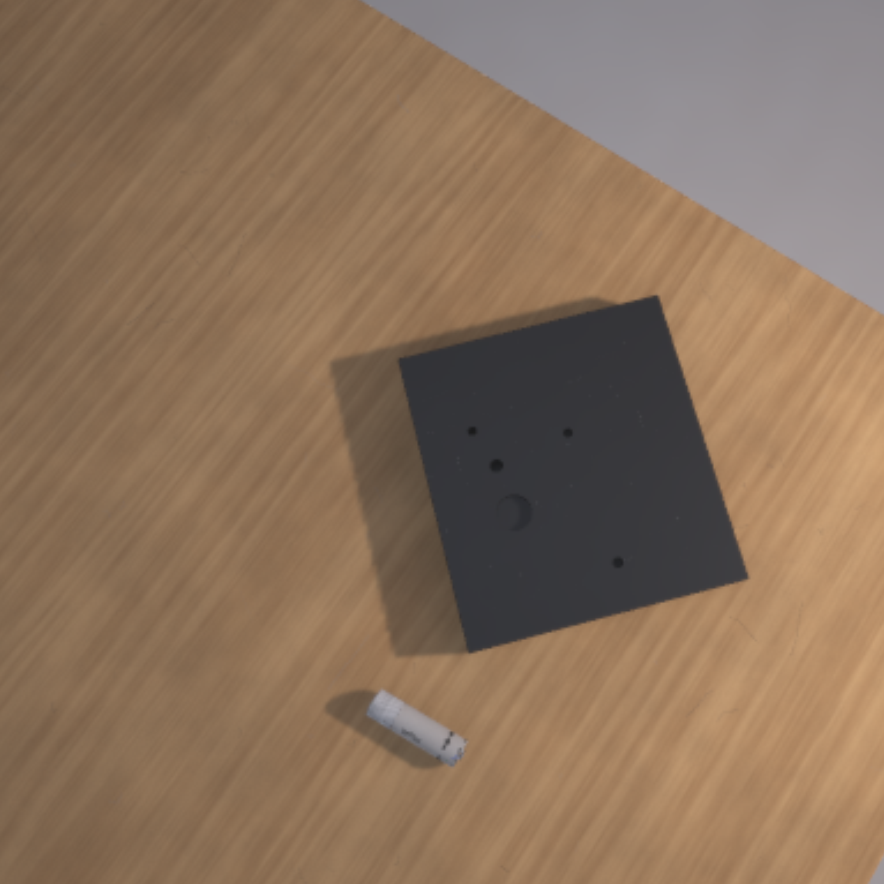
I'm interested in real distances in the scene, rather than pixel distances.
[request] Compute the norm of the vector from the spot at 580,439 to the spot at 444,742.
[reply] About 0.163 metres
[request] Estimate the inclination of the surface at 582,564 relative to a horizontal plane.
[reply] About 0 degrees
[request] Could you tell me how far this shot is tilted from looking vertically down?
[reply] About 15 degrees
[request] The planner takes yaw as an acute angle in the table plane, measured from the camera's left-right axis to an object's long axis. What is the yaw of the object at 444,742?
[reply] About 31 degrees
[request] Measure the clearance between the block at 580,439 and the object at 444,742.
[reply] About 0.037 metres
